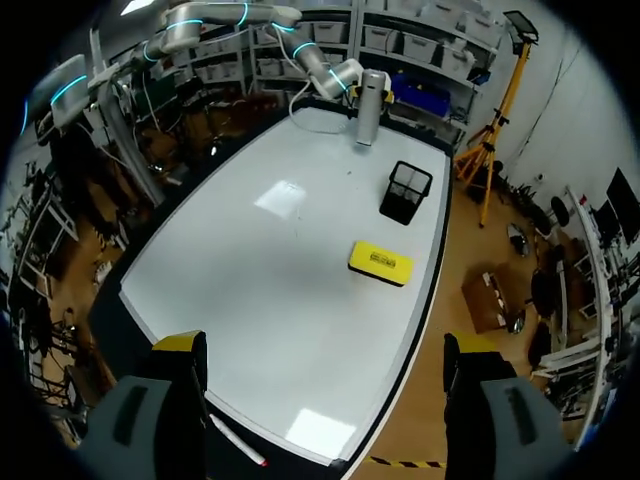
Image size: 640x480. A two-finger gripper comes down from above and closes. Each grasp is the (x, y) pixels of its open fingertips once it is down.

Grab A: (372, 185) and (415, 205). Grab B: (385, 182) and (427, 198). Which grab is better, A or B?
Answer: B

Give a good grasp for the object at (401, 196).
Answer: [[386, 179], [427, 199]]

